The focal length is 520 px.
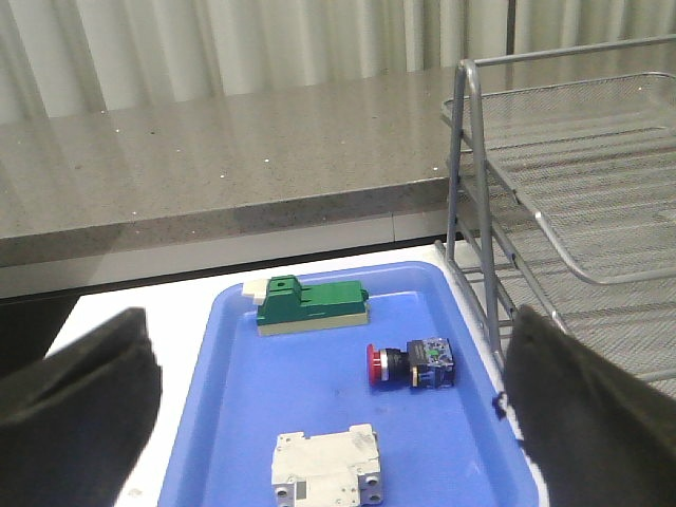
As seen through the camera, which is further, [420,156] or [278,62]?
[278,62]

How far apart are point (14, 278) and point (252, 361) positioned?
0.36 meters

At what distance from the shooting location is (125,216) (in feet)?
2.13

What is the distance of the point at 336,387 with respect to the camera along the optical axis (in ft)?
1.58

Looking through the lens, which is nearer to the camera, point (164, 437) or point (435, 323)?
point (164, 437)

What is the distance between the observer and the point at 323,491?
13.88 inches

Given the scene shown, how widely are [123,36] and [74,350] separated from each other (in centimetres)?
121.1

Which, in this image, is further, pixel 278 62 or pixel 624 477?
pixel 278 62

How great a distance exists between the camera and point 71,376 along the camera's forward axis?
7.5 centimetres

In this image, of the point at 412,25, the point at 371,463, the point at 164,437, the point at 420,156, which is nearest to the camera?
the point at 371,463

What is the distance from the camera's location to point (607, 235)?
375 mm

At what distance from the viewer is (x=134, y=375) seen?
90 millimetres

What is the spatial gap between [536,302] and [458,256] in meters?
0.13

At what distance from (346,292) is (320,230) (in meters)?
0.13

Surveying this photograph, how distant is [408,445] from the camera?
0.42 meters

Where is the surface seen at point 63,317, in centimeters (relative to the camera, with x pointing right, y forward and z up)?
(-35.4, 67.3, -11.2)

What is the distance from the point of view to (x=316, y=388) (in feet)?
1.58

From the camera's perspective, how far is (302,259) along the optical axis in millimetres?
690

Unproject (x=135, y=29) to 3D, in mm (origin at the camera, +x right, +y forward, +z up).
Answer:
(-440, 1131, 435)

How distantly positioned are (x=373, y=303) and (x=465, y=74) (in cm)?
26.9

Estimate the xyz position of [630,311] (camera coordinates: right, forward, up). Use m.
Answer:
(0.288, 0.517, -0.080)

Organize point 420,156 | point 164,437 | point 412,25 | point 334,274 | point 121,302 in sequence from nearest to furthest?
point 164,437 < point 334,274 < point 121,302 < point 420,156 < point 412,25

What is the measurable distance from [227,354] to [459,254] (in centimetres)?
30.7
